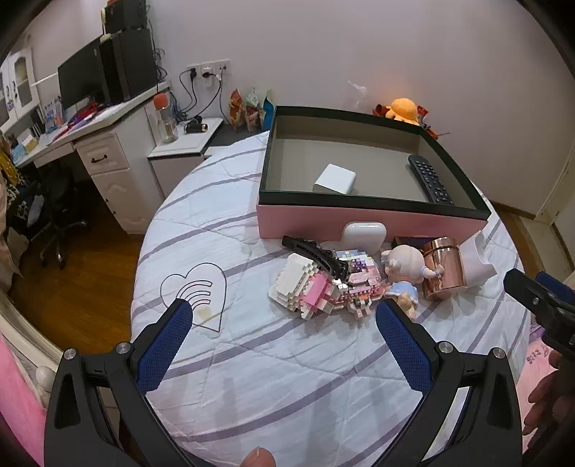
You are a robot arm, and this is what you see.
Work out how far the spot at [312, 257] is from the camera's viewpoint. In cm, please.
18.2 centimetres or so.
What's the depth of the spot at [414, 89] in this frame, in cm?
Roughly 85.3 centimetres.
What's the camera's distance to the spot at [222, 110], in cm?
107.3 centimetres, roughly.
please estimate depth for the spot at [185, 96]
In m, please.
About 0.981 metres.
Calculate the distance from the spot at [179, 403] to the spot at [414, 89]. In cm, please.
Straight line: 143.6 centimetres.
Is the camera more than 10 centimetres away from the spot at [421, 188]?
yes
